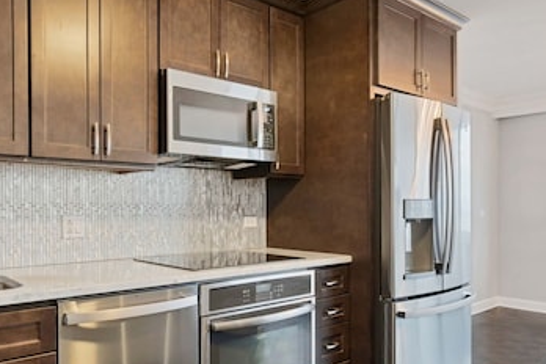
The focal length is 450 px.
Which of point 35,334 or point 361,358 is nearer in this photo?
point 35,334

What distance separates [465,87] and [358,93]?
3.29m

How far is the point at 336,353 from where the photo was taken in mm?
2751

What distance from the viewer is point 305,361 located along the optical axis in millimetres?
2533

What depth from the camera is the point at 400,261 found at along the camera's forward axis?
9.03ft

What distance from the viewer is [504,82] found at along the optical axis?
5505 mm

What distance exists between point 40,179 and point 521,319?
5518mm

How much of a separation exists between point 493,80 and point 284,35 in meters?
3.30

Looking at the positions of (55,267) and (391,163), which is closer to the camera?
(55,267)

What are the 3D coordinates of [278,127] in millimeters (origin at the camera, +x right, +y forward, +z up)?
(10, 2900, 340)

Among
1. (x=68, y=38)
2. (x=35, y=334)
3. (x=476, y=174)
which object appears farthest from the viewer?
(x=476, y=174)

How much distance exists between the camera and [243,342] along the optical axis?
2.21m

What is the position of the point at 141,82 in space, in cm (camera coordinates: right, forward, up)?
(-67, 220, 51)

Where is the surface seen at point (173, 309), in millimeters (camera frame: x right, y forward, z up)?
(-435, 1874, -550)

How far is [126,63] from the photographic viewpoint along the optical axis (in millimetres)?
2137

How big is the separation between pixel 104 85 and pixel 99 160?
362 mm

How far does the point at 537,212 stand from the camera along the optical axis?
6.20m

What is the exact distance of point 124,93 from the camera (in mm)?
2125

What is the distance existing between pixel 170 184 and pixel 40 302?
53.0 inches

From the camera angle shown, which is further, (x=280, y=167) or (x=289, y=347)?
(x=280, y=167)

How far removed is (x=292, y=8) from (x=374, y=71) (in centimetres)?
69

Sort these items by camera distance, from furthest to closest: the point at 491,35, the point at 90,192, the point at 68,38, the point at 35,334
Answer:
1. the point at 491,35
2. the point at 90,192
3. the point at 68,38
4. the point at 35,334

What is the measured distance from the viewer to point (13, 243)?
6.56 feet
